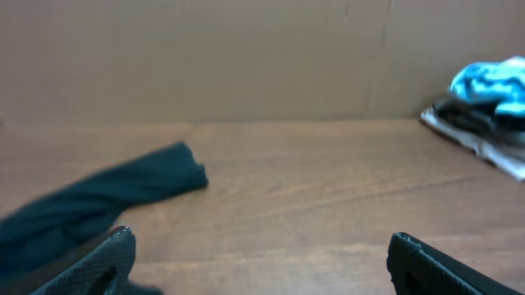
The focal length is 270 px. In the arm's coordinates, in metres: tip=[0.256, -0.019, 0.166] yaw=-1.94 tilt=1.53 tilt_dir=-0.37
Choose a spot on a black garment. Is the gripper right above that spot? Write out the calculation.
Black garment: pixel (74, 214)
Going straight down, the gripper lands: below the image
Offset right in the image ≈ -0.210 m
Offset up in the image ≈ 0.164 m
Image right, in the arm's axes = (cos(yaw), sin(yaw)) = (cos(-1.94), sin(-1.94)) = (-0.361, -0.933)
Image up, in the arm's axes = (-sin(yaw), cos(yaw)) = (0.933, -0.361)
Move = offset right × image right + offset up × image up = -0.210 × (-0.361, -0.933) + 0.164 × (0.933, -0.361) = (0.229, 0.137) m
Goal = tip + move = (0.256, -0.019) + (0.229, 0.137) = (0.485, 0.118) m
Distance to move = √(0.229² + 0.137²) = 0.267 m
Lined up (within 0.02 m)? 0.267 ≥ 0.02, so no
